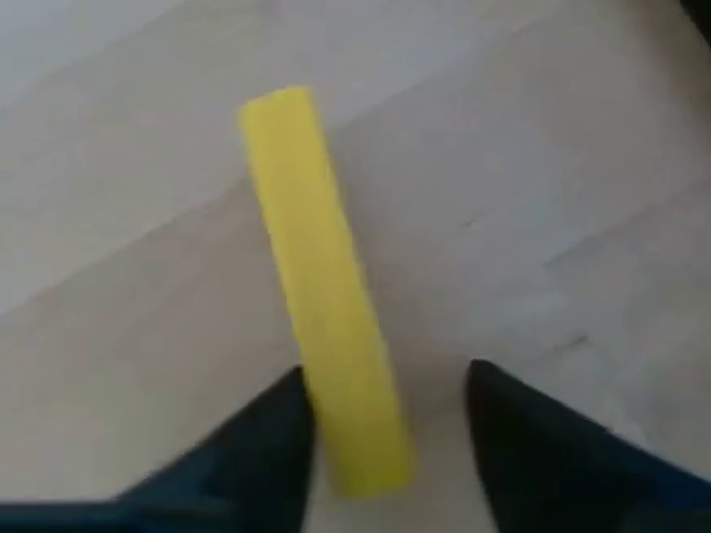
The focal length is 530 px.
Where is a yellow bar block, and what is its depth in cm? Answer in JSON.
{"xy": [321, 296], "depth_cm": 8.7}
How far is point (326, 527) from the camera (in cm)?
10.5
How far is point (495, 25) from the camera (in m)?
0.11
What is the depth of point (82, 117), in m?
0.11
